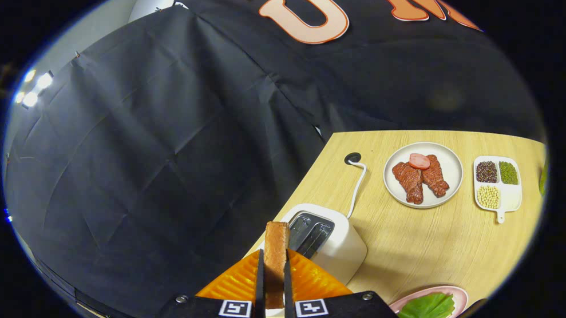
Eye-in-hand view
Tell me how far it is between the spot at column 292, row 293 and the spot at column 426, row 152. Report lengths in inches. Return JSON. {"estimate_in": 20.1}
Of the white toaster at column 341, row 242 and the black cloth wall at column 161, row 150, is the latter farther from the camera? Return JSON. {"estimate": true}
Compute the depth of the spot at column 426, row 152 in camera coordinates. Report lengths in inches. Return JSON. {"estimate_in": 15.7}
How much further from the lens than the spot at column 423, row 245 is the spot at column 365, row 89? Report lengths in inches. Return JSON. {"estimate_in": 16.1}
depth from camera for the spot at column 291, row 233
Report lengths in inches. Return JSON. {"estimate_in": 11.2}
